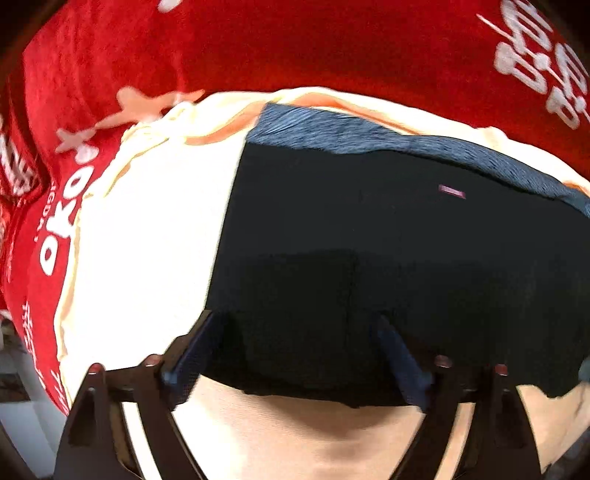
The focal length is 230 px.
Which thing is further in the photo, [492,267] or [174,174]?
[174,174]

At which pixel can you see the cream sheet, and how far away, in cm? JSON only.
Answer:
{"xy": [147, 240], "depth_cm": 15.6}

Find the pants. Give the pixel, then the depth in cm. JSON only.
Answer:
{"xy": [368, 240], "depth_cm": 12.7}

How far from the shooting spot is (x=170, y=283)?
14.1cm

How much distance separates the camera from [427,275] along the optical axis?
118 millimetres

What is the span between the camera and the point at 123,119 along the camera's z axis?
190 mm

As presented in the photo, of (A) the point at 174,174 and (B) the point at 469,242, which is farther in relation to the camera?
(A) the point at 174,174

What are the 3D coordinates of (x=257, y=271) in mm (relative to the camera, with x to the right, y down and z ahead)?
(-21, 12, 127)

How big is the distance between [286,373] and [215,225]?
0.342 feet

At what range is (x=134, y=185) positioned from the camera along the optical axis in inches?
6.91

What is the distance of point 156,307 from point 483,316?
22.3 cm

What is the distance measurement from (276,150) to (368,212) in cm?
7.8

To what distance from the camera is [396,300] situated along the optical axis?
4.55 inches

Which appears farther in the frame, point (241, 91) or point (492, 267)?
point (241, 91)

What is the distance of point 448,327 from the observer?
107mm

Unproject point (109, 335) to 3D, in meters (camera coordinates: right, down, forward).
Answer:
(-0.155, 0.071, 0.133)

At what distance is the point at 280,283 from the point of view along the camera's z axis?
0.123 meters

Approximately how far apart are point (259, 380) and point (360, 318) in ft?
0.213

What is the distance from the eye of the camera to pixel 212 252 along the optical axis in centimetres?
14.3

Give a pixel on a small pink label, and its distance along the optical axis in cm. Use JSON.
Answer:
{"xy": [451, 192], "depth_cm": 13.3}
